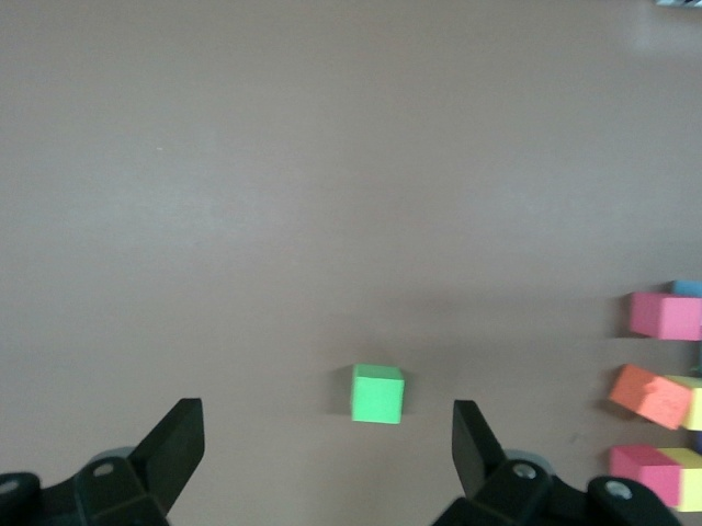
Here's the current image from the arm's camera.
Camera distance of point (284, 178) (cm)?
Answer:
Approximately 59.7cm.
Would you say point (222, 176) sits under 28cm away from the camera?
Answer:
No.
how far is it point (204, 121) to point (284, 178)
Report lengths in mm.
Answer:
Approximately 135mm.
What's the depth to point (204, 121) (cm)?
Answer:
Around 58.6cm.
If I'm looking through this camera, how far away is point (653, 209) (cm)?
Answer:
Close to 63.4cm.
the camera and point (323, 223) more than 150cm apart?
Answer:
No.
